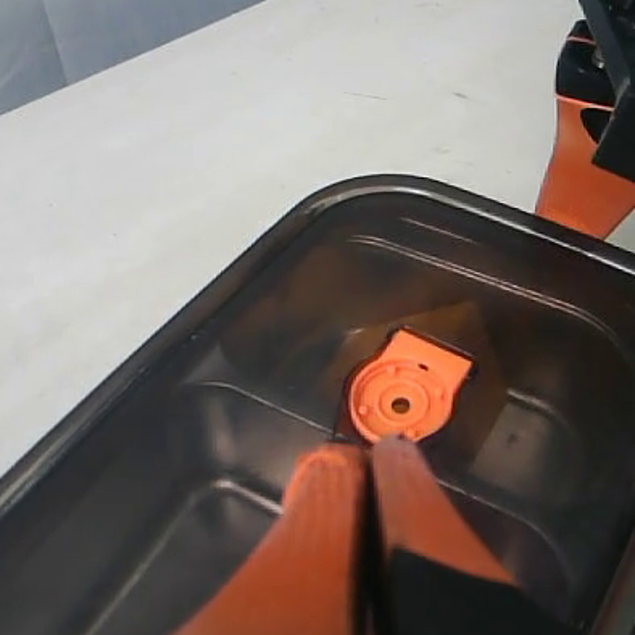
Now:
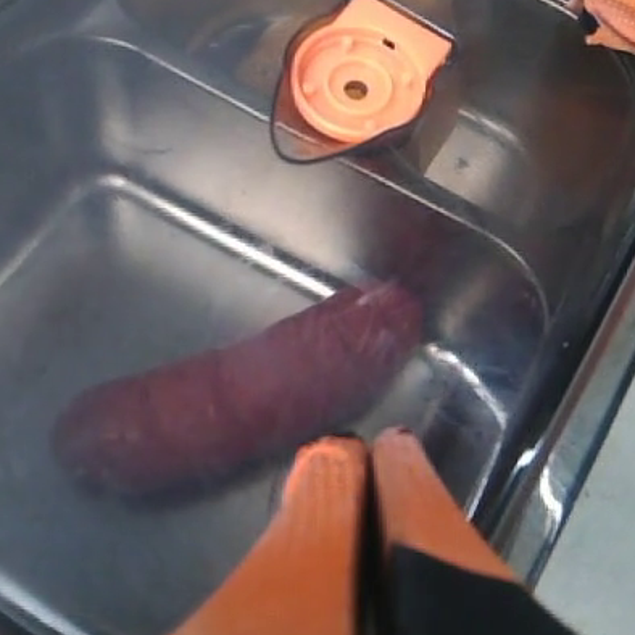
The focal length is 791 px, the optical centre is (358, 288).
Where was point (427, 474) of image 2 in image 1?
on the gripper
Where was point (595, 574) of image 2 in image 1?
out of view
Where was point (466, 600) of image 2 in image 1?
on the gripper
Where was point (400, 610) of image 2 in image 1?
on the gripper
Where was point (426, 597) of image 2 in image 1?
on the gripper
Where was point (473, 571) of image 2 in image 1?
on the gripper
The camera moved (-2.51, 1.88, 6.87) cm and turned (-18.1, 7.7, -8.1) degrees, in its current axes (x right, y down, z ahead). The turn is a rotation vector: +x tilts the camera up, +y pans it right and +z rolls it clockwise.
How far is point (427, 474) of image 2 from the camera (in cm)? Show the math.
Same point in image 1: it moves with the camera, so can't triangulate
Estimated depth ≈ 10.2 cm
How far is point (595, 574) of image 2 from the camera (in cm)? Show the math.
Same point in image 1: out of view, so can't triangulate
Estimated depth ≈ 19.3 cm
